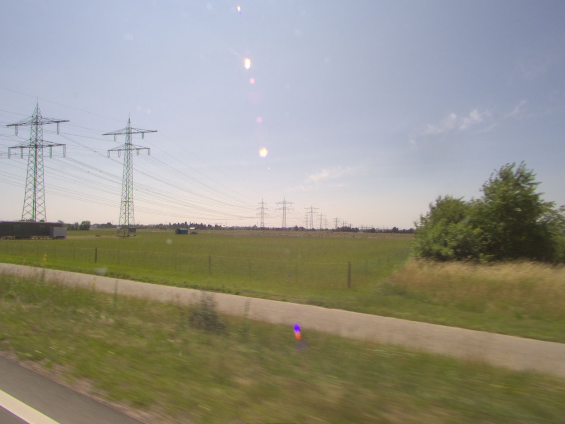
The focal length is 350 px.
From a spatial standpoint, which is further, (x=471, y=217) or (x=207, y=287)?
(x=471, y=217)

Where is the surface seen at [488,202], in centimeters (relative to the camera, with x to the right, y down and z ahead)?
(1306, -55, 2227)

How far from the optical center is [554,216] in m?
25.5

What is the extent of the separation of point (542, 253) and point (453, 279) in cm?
1030

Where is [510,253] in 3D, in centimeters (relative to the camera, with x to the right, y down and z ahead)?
(1378, 241, 2127)

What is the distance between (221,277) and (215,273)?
89 centimetres

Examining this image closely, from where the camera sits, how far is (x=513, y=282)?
568 inches

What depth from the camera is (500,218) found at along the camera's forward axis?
2082cm

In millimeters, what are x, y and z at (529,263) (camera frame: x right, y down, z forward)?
(13196, 2651, 18760)

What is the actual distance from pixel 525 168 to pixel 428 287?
11.7 metres

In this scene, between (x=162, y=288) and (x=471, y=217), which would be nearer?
(x=162, y=288)

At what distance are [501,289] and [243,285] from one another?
1057 cm

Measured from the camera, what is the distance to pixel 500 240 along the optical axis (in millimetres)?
21995

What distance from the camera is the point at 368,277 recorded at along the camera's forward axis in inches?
662

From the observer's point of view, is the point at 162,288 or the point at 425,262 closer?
the point at 162,288

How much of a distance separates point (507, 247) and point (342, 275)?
10.1 metres

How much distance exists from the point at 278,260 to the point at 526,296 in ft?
50.6

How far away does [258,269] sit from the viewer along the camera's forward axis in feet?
66.5

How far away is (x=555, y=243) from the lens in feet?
63.7

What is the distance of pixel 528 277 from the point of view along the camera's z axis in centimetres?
1448

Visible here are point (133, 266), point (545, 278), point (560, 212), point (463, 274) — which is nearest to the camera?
point (545, 278)

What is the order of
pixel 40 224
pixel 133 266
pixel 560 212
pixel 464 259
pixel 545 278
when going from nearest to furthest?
pixel 545 278
pixel 464 259
pixel 133 266
pixel 560 212
pixel 40 224

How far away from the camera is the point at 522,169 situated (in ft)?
69.2
